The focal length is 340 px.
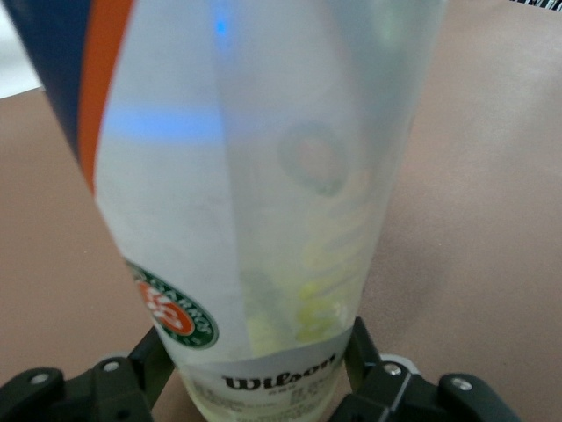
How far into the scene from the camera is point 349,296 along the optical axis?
0.103 metres

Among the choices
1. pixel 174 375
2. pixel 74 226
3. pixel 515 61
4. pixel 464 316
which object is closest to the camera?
pixel 174 375

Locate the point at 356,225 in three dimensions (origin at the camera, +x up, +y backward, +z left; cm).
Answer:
(-0.3, -8.2, -1.8)

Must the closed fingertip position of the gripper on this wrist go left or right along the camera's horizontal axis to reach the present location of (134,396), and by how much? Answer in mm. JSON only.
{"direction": "left", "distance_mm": 29}

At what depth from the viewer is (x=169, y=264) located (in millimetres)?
78

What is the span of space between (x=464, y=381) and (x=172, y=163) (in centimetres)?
10.4

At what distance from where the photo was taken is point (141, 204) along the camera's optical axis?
6.8cm

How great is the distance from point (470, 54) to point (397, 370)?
66.0cm

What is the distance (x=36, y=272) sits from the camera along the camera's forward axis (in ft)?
0.731

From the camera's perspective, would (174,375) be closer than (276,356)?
No

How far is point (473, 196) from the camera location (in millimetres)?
314

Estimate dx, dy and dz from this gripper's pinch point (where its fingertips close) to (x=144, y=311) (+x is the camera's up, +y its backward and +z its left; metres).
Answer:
(0.002, -0.045, 0.076)

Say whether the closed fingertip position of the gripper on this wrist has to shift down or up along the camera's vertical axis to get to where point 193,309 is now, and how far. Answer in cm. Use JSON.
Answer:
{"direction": "up", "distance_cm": 3.8}

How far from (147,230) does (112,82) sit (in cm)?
3.1

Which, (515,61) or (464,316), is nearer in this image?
(464,316)

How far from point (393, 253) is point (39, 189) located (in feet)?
0.949

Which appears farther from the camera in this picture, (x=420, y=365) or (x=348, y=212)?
(x=420, y=365)

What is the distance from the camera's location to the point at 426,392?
10.6 cm

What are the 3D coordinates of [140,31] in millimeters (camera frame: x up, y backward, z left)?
(27, -50, 21)

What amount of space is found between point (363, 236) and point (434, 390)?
6.1cm

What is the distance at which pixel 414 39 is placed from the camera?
0.062 m

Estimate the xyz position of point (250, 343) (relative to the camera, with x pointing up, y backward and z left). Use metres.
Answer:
(-0.036, -0.096, 0.009)

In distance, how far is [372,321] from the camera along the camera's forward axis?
21.6 centimetres

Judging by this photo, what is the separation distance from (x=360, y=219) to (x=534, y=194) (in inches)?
12.84

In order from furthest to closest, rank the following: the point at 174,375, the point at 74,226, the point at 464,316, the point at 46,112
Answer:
the point at 46,112
the point at 74,226
the point at 464,316
the point at 174,375

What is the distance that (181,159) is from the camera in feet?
0.201

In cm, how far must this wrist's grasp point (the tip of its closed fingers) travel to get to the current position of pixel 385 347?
8.4
